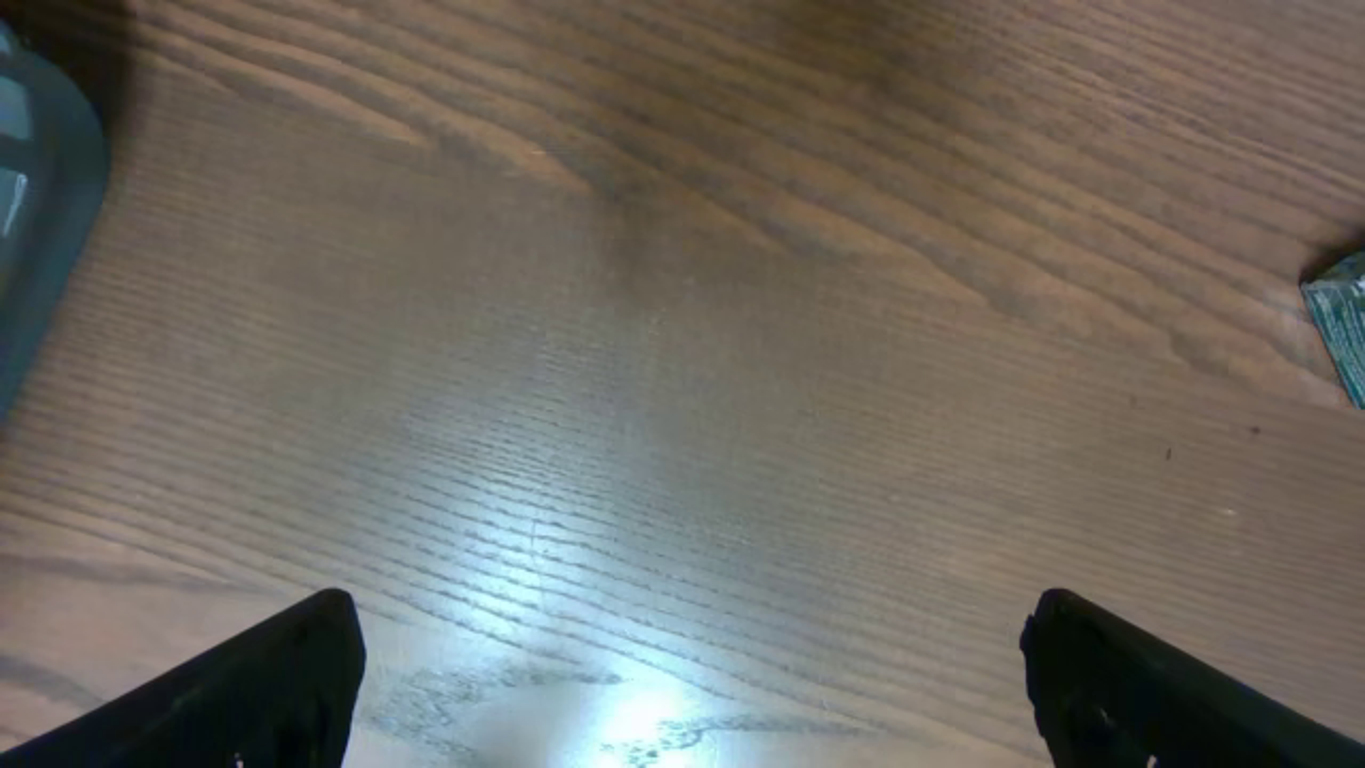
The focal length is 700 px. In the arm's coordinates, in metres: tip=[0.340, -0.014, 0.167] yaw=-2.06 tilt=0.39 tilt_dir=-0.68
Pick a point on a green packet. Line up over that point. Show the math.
Green packet: at (1334, 295)
Spot straight below the gripper: (647, 441)
Offset right in the image: about 0.278 m
Offset up in the image: about 0.062 m
Image right, in the arm's axes = (cos(yaw), sin(yaw)) = (cos(-2.06), sin(-2.06)) = (-0.470, -0.883)
Image up, in the arm's axes = (-sin(yaw), cos(yaw)) = (0.883, -0.470)
Move = offset right * image right + offset up * image up = 0.278 * (-0.470, -0.883) + 0.062 * (0.883, -0.470) = (-0.076, -0.275) m
Goal = tip + move = (0.340, -0.014) + (-0.076, -0.275) = (0.264, -0.289) m
Length of the move = sqrt((-0.076)^2 + (-0.275)^2) = 0.285 m
Lined up to begin with (within 0.02 m)? 0.285 >= 0.02, so no
